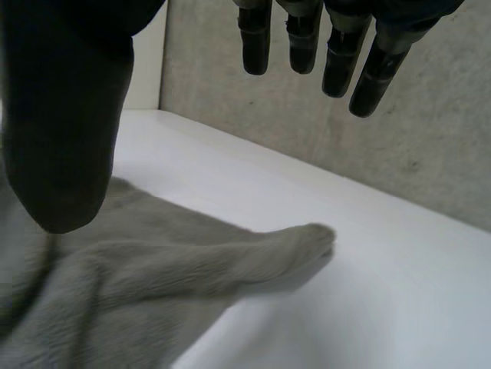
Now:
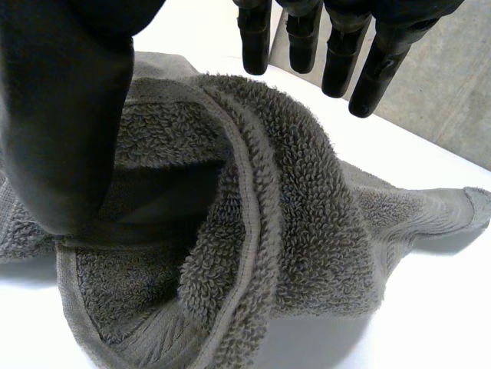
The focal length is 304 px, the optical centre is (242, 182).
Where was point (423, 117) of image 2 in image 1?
[299, 142]
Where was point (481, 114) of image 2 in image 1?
[340, 136]
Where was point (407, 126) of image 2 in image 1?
[289, 152]
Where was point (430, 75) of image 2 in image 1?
[295, 107]
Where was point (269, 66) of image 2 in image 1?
[160, 112]
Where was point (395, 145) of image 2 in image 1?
[272, 178]
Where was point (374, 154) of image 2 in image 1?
[247, 195]
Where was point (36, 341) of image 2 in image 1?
out of view
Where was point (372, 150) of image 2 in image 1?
[246, 190]
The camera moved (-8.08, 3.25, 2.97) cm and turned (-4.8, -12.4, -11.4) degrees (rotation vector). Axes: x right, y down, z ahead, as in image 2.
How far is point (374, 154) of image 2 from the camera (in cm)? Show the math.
Match in image 1: (247, 195)
Lens distortion: small
Without the rotation = (247, 195) rotated by (4.8, 12.4, 11.4) degrees = (313, 177)
Shift in x = 313 - 374 = -61 px
Pixels from centre = 313 - 242 = 71 px
Depth = (focal length * move right - pixels from centre * move ahead) / shift = (304 * (-8.08) - 71 * 2.97) / (-61) = (-2456.32 - 210.87) / (-61) = -2667.19 / (-61) = 43.7 cm
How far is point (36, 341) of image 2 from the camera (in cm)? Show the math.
Match in image 1: out of view, so can't triangulate
Estimated depth ≈ 11.7 cm
